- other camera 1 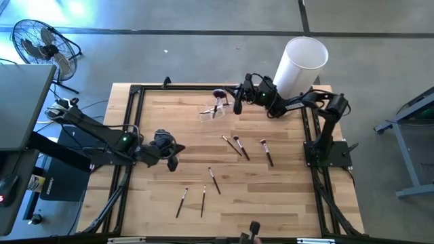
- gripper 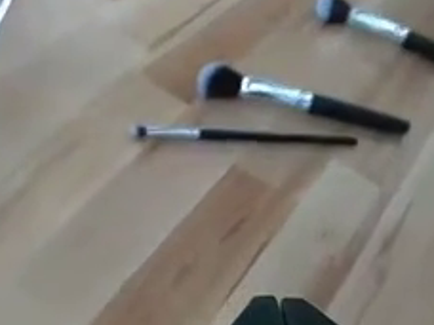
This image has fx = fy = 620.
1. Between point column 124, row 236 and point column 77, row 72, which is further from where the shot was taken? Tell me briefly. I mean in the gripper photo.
Point column 77, row 72, I'd say.
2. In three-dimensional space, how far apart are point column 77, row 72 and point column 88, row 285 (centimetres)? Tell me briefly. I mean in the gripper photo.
About 14.4 cm.
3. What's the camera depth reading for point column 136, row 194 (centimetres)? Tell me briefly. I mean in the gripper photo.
About 33.4 cm.
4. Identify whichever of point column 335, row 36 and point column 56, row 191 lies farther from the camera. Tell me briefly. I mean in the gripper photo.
Point column 335, row 36, it's more distant.
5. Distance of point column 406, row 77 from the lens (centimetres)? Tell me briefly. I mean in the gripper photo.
Close to 45.8 cm.
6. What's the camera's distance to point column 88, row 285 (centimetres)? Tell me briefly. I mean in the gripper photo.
Close to 29.4 cm.
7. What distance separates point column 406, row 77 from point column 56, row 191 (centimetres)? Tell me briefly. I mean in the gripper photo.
I get 27.2 cm.
